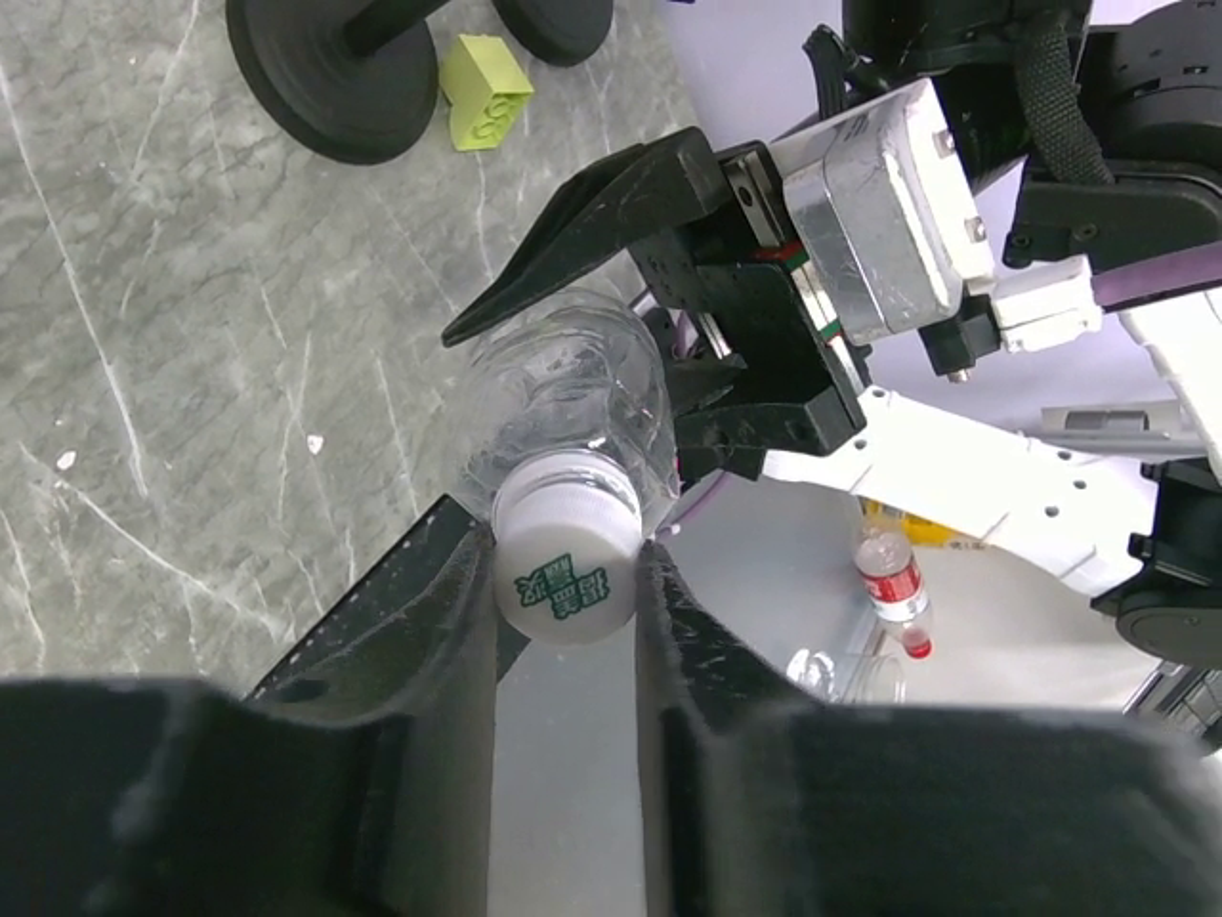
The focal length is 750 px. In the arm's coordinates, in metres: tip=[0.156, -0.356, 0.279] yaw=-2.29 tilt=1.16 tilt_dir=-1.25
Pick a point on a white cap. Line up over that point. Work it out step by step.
White cap: pixel (566, 514)
Going straight down, the gripper lands at: (137, 512)
Gap right in the image ≈ -0.006 m (as if seen from straight overhead; perspective puts the point's pixel right of the landing spot)
Gap up in the image ≈ 0.008 m
Image right, in the arm's axes = (cos(yaw), sin(yaw)) = (cos(-2.29), sin(-2.29)) = (-0.659, -0.752)
Image up, in the arm's axes = (-sin(yaw), cos(yaw)) = (0.752, -0.659)
Move = gap right · image right + gap up · image up = -0.006 · (-0.659, -0.752) + 0.008 · (0.752, -0.659) = (0.010, -0.001) m
Goal = tip + move = (0.156, -0.356) + (0.010, -0.001) = (0.166, -0.357) m
Distance to move = √(0.010² + (-0.001)²) = 0.010 m
Lined up already (within 0.02 m)? 0.010 < 0.02, so yes
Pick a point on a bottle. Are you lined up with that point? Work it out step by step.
Bottle: pixel (562, 438)
Going straight down, the gripper lands at: (137, 512)
Gap right in the image ≈ 0.012 m
Gap up in the image ≈ 0.025 m
Image right, in the arm's axes = (cos(yaw), sin(yaw)) = (cos(-2.29), sin(-2.29)) = (-0.659, -0.752)
Image up, in the arm's axes = (-sin(yaw), cos(yaw)) = (0.752, -0.659)
Move = gap right · image right + gap up · image up = 0.012 · (-0.659, -0.752) + 0.025 · (0.752, -0.659) = (0.011, -0.025) m
Goal = tip + move = (0.156, -0.356) + (0.011, -0.025) = (0.167, -0.381) m
Distance to move = √(0.011² + (-0.025)²) = 0.027 m
Lined up (within 0.02 m)? 0.027 ≥ 0.02, so no
